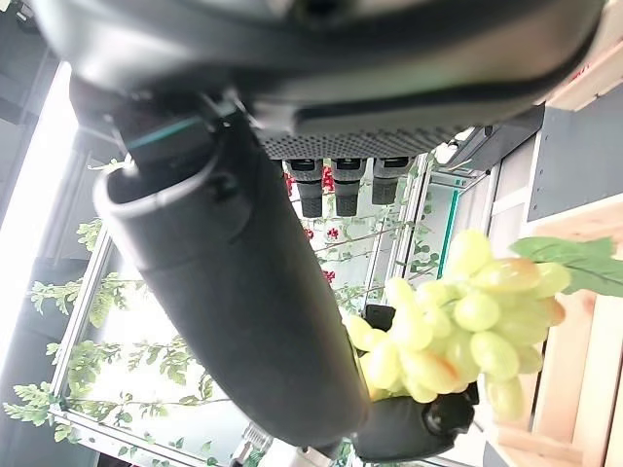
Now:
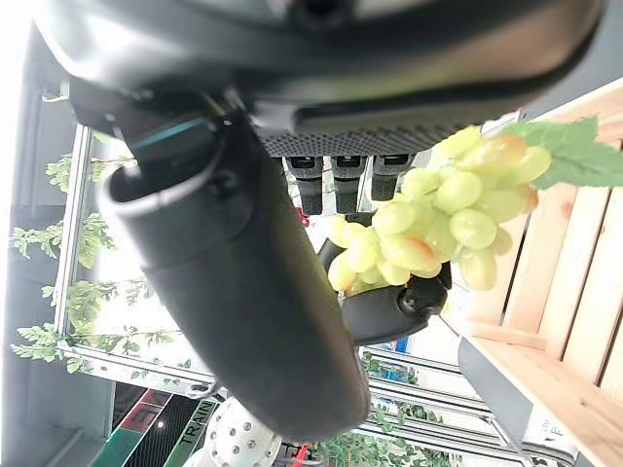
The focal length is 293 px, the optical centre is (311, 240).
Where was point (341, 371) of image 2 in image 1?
on the gripper
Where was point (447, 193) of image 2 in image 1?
[464, 313]
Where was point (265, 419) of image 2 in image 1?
on the gripper
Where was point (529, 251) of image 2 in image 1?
[554, 348]
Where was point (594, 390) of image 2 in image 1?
out of view
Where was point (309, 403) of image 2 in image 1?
on the gripper
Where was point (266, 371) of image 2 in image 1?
on the gripper
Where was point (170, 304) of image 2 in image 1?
on the gripper
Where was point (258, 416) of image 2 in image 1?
on the gripper
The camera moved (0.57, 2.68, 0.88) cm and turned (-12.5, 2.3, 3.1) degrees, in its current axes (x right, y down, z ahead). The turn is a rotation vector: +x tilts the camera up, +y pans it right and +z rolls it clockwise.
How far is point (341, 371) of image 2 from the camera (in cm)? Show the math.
In image 1: it moves with the camera, so can't triangulate
Depth by eye ≈ 8.1 cm
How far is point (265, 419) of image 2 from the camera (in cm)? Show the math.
In image 1: it moves with the camera, so can't triangulate
Depth by eye ≈ 7.9 cm
